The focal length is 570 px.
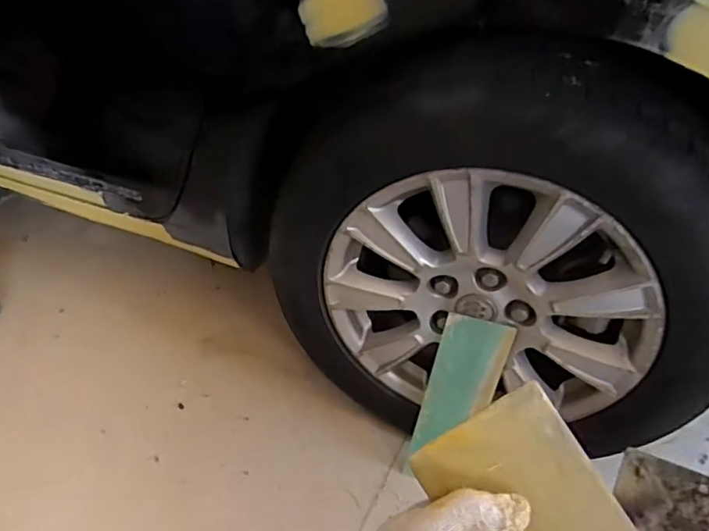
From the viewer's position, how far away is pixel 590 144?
66.0cm

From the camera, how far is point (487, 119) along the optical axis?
0.686 meters

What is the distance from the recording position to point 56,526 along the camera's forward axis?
843 mm

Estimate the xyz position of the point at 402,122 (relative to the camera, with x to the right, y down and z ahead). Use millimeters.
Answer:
(58, -174, 731)

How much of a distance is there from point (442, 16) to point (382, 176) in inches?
7.94

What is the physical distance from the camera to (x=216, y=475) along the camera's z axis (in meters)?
0.940

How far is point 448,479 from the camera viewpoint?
12.75 inches

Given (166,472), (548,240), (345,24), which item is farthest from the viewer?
(166,472)

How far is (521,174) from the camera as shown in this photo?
70.0 cm

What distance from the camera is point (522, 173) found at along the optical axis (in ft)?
2.294

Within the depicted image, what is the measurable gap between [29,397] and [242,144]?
626 millimetres

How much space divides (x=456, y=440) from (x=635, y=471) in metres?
0.124

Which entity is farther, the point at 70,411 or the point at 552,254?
the point at 70,411

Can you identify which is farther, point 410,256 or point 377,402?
point 377,402

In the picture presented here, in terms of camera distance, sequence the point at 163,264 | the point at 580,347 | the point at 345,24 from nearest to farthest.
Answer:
the point at 345,24 → the point at 580,347 → the point at 163,264

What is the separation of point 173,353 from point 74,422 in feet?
0.769

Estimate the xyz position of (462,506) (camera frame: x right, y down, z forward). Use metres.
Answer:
(0.056, 0.127, 0.300)

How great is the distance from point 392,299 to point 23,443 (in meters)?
0.679

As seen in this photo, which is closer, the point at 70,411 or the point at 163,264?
the point at 70,411

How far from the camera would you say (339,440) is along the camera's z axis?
0.986 metres

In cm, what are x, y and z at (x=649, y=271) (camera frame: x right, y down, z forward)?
(34.9, 0.9, 71.7)

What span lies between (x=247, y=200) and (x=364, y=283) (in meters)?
0.241

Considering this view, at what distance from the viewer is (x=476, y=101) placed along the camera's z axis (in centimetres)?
68.3
